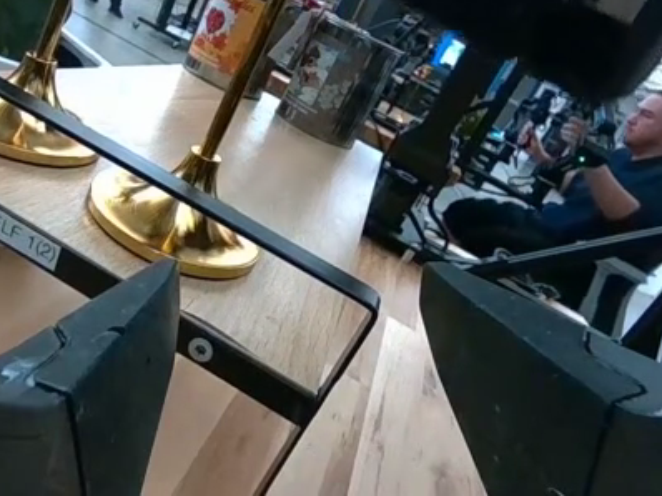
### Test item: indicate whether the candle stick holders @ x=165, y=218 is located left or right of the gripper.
I'd say left.

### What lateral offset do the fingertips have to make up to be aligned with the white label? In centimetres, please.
8.5 cm to the left or so.

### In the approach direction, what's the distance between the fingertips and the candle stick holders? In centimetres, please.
7.5 cm in the pointing direction.

